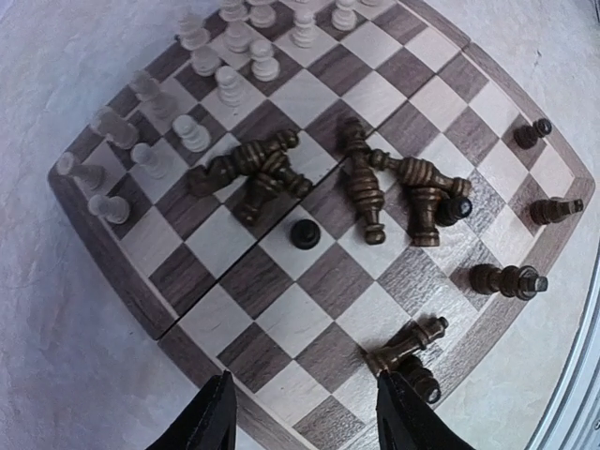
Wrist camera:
Query: In this picture, how far from the camera is the spot at pixel (502, 374)?
A: 0.098 m
B: 0.699 m
C: 0.363 m
D: 0.188 m
Result: D
Query: How far does the camera sit from the spot at pixel (324, 211)?
A: 0.307 m
B: 0.103 m
C: 0.178 m
Result: C
Query: From where this photo was taken, how far away is the spot at pixel (294, 304)?
A: 0.350 m
B: 0.172 m
Result: B
Query: Need depth of the spot at pixel (291, 278) from the camera.
A: 0.764 m
B: 1.601 m
C: 0.174 m
D: 0.364 m
Result: C
